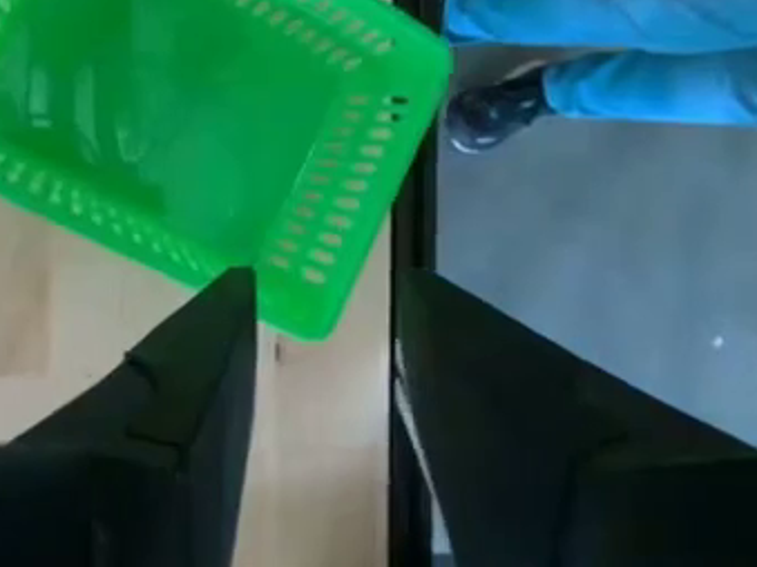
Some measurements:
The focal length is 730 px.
> How far ahead of the fingertips, along the gripper's axis, is the green basket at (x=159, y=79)?
[1] 8.8 centimeters [2] 39.5 centimeters [3] 83.5 centimeters [4] 18.7 centimeters
[4]
> How far should you strafe to line up with the green basket?
[1] 5.7 centimeters to the right [2] 5.7 centimeters to the left
[2]
